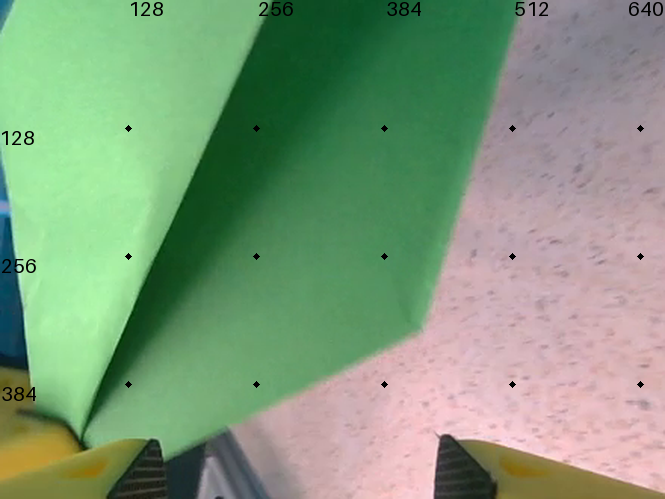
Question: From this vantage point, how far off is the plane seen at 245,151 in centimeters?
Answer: About 13.5 cm.

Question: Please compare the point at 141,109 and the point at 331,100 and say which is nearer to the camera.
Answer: The point at 141,109.

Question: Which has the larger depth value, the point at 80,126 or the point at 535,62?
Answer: The point at 535,62.

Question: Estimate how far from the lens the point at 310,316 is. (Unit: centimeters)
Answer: About 14.3 cm.

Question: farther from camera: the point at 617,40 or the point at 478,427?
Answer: The point at 478,427.

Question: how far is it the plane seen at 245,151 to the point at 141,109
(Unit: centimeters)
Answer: About 3.1 cm.

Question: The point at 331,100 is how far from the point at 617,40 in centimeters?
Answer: About 22.7 cm.

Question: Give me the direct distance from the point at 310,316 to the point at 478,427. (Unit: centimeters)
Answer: About 23.9 cm.

